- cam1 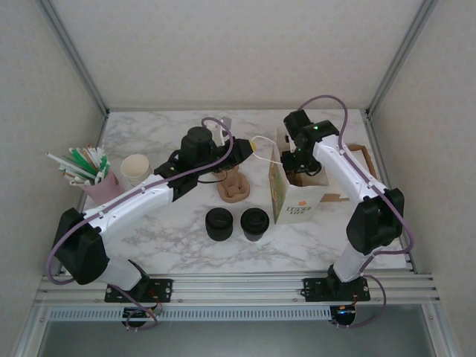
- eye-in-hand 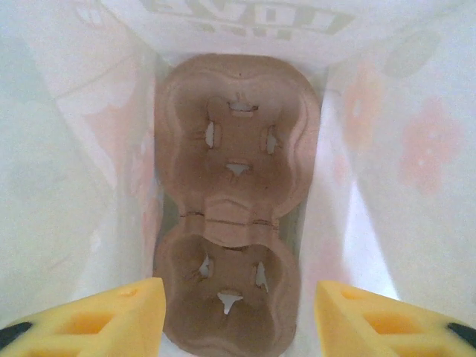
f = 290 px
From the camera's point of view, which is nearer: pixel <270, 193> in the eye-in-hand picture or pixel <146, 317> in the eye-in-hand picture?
pixel <146, 317> in the eye-in-hand picture

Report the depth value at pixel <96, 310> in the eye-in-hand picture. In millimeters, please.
roughly 71mm

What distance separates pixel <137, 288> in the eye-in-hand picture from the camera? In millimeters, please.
roughly 83mm

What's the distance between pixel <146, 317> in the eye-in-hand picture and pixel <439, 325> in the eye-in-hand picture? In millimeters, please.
roughly 70mm

